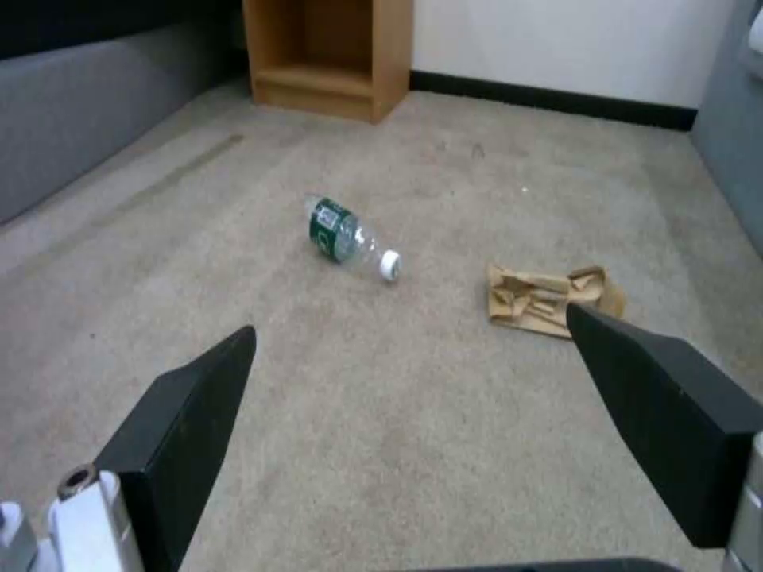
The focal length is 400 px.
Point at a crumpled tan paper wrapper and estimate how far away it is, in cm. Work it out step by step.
Pixel: (548, 299)
Edge pixels: (487, 303), (625, 303)
Size in the image = 625 - 487 = 138 px
Actual size: about 17.3 cm
Depth = focal length * actual size / size in the image = 400 * 17.3 / 138 = 50.1 cm
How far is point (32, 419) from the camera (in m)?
0.41
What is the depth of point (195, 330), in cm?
51.0
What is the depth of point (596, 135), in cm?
106.2
